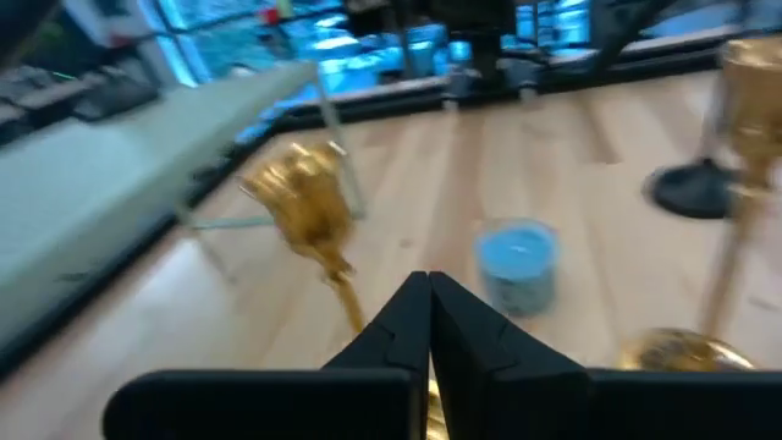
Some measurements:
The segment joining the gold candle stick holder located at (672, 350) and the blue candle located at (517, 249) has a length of 95 mm.
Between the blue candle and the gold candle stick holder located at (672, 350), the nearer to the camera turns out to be the gold candle stick holder.
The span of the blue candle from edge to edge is 43 mm.
